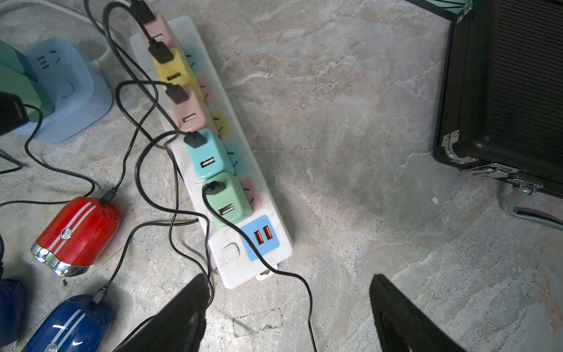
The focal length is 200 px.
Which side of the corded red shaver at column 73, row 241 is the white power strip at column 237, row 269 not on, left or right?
left
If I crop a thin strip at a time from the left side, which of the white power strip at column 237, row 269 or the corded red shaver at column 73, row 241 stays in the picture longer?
the white power strip
